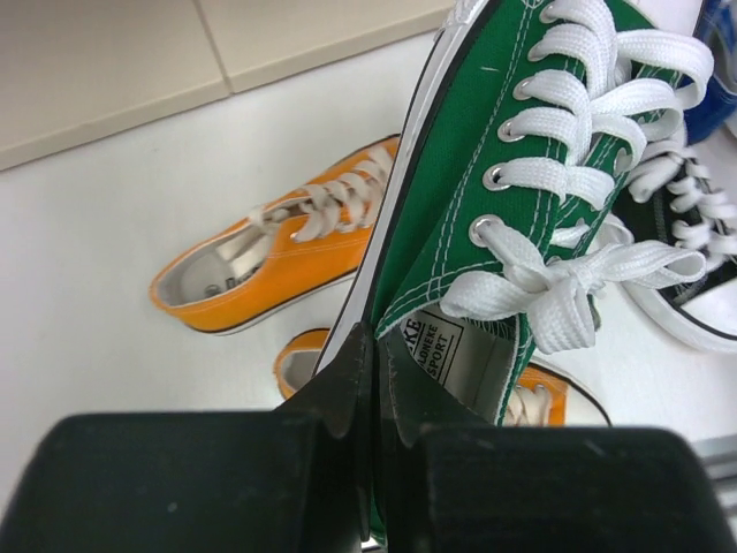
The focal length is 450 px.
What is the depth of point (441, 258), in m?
0.128
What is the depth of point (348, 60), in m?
0.396
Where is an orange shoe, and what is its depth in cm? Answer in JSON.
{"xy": [297, 244], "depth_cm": 30.4}
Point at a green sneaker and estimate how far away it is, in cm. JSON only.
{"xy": [544, 98], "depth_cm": 13.5}
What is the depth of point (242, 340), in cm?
34.8
